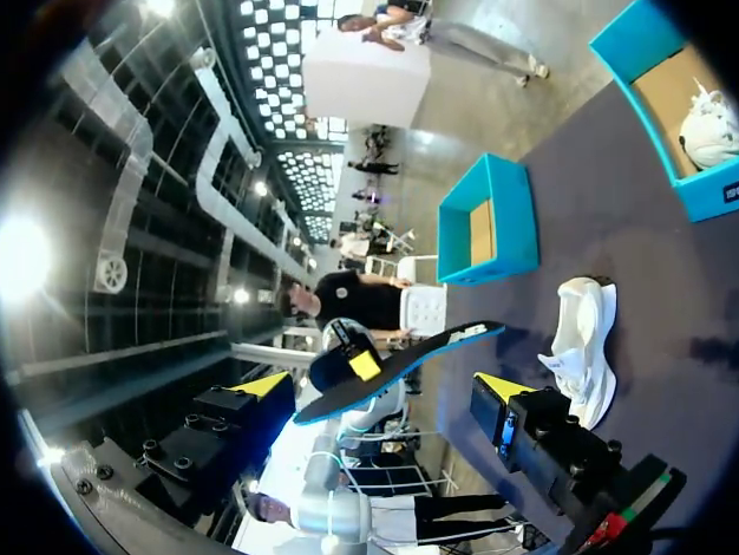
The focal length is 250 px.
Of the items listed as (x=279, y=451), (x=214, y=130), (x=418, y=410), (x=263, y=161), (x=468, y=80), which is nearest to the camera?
(x=279, y=451)

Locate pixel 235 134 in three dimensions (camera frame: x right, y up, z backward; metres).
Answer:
(-3.491, 3.702, -4.945)

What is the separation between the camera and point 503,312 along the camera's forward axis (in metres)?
0.645

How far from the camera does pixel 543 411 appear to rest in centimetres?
6.1

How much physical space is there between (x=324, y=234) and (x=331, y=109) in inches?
157.35

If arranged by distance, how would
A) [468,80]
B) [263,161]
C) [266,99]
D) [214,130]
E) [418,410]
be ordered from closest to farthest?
[468,80] → [418,410] → [214,130] → [266,99] → [263,161]

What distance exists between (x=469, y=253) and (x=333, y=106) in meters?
6.165

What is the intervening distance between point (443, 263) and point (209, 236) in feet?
20.141

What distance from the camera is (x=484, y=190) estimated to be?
714mm

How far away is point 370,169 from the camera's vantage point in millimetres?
6889

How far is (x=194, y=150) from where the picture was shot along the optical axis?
3.858 metres

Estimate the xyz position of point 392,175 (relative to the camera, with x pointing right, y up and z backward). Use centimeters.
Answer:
(66.2, 308.4, -703.2)

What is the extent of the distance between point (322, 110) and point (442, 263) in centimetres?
636.8

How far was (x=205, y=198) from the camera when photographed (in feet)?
15.182

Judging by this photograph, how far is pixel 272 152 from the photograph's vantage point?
7088 millimetres

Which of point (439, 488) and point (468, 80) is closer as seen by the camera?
point (439, 488)

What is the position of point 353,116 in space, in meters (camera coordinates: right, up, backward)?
(-0.471, 4.201, -5.496)

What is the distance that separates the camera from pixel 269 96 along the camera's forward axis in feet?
16.085

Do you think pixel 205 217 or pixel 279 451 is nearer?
pixel 279 451

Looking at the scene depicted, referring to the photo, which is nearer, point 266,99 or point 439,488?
point 439,488

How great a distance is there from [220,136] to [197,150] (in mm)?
776

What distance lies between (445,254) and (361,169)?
22.701 feet

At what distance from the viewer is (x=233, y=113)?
4.649 meters
